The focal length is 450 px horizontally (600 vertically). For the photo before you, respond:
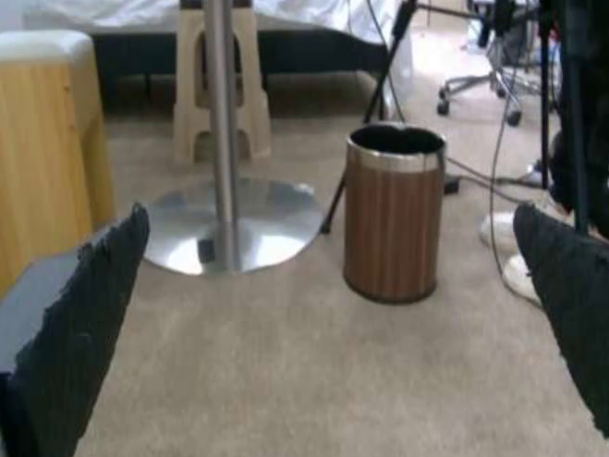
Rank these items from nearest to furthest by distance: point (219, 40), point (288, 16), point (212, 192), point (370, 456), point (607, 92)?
1. point (370, 456)
2. point (607, 92)
3. point (219, 40)
4. point (212, 192)
5. point (288, 16)

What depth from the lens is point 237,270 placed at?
3.546 ft

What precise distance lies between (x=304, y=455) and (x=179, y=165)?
1.230m

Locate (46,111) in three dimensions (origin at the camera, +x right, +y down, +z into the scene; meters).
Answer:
(-0.535, -0.182, 0.911)

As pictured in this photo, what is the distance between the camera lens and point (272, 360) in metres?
0.841

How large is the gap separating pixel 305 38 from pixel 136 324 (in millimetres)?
1516

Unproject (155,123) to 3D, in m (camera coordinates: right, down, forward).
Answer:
(-0.751, -0.397, 2.228)

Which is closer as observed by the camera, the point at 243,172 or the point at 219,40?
the point at 219,40

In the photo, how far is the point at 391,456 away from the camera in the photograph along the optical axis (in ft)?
2.185

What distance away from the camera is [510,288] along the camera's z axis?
1.005 metres

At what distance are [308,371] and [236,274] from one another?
1.104ft

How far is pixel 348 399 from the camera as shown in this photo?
761mm

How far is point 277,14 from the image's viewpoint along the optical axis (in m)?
2.077

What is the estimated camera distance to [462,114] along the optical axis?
2.205m

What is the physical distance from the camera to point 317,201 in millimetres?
1418

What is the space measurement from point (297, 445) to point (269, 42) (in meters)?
1.746

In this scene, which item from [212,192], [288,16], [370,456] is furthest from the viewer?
[288,16]

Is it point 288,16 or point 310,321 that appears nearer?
point 310,321

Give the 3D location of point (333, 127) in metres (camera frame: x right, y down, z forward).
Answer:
(0.126, -0.355, 2.085)

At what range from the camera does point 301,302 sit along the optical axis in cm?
98.7

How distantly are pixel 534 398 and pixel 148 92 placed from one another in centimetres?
242.6

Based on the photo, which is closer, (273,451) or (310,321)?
(273,451)

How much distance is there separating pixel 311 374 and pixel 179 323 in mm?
305
